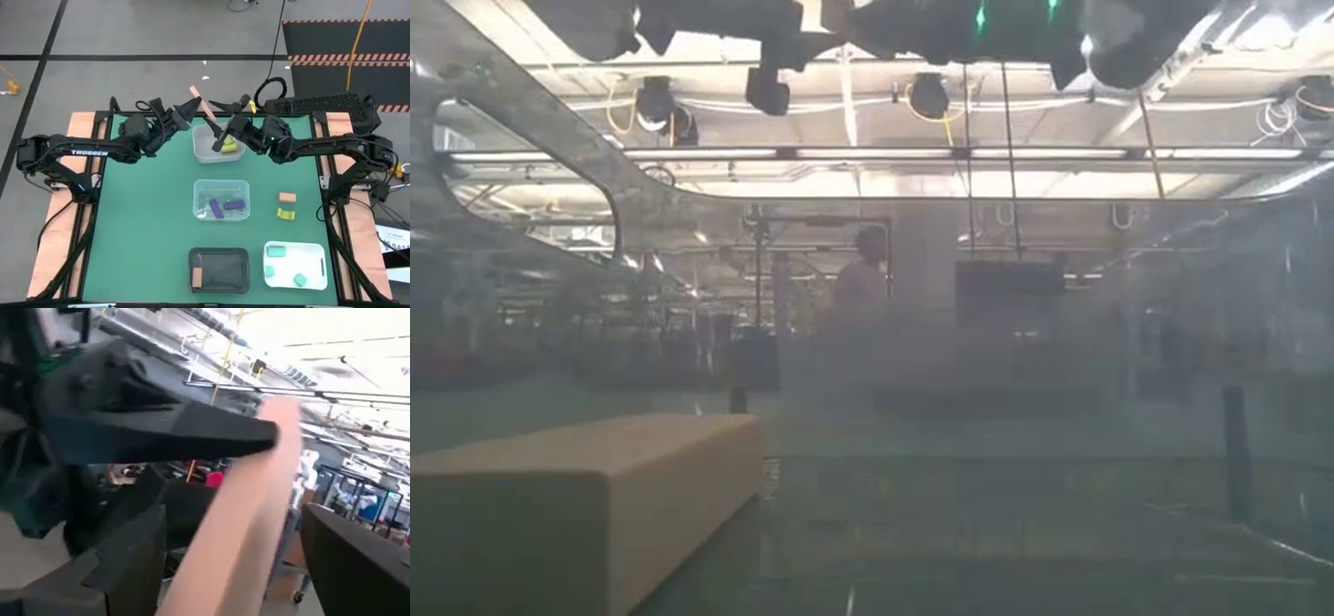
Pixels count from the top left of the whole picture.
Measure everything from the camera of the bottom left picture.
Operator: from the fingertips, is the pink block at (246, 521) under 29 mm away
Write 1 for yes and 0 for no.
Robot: 1
